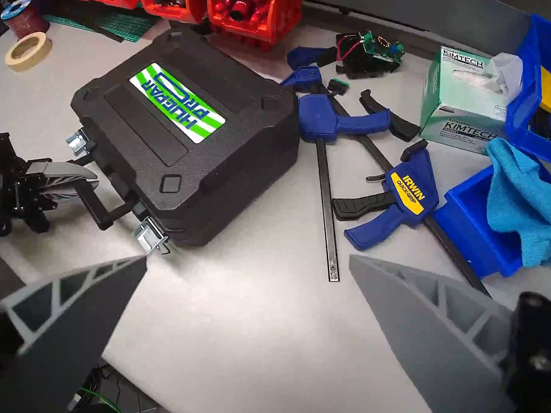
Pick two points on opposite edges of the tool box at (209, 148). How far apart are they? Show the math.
Actual span ≈ 26.0 cm
Endpoints: (128, 59), (254, 198)
Span in the image = √((254 − 128)² + (198 − 59)²) = 188 px
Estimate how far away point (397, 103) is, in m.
0.45
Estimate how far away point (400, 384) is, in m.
0.28
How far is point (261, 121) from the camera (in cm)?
32.8
